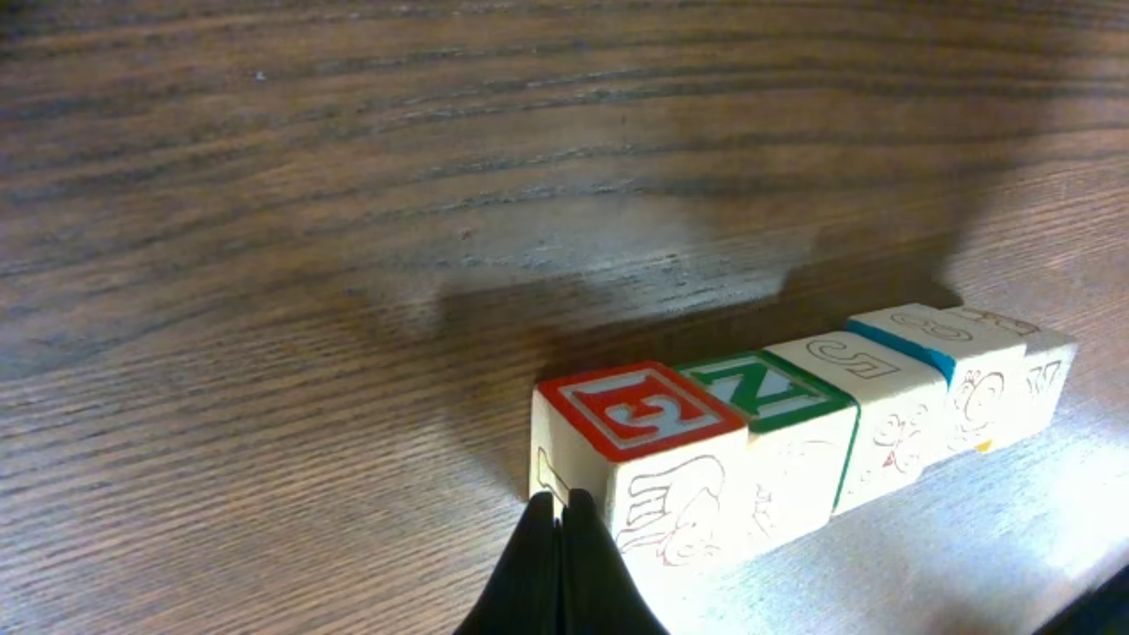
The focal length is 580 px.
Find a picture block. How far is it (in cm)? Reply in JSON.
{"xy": [895, 387], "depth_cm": 12.0}
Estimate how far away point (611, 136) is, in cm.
10.2
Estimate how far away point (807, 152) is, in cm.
12.6
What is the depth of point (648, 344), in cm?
12.3
